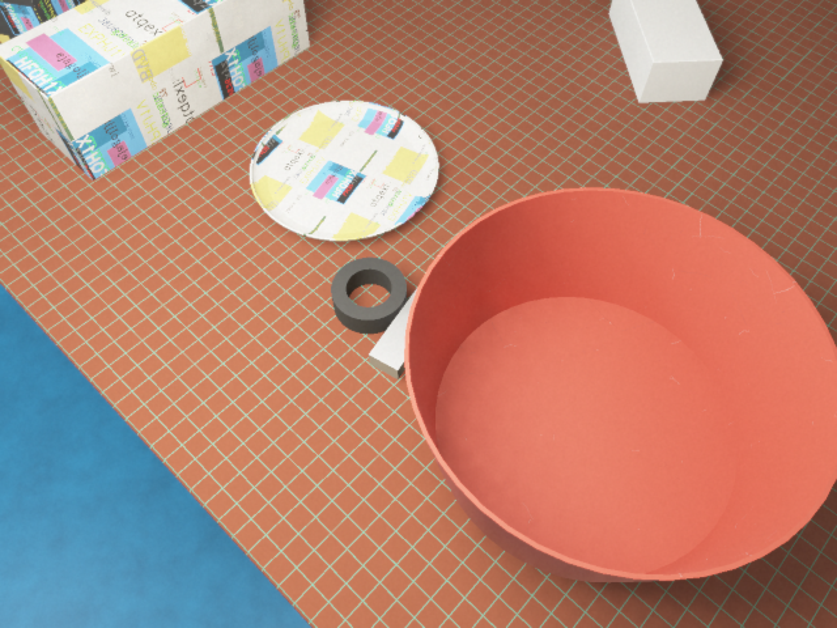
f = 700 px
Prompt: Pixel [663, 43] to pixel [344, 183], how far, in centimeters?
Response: 29.6 centimetres

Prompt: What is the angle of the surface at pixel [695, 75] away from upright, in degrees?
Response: 0°

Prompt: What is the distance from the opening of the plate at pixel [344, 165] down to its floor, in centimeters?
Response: 0.8 centimetres

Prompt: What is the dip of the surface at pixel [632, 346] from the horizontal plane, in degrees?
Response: 0°

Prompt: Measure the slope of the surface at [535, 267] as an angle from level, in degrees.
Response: 80°

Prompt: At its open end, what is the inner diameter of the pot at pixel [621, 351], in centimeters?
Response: 22.6 centimetres

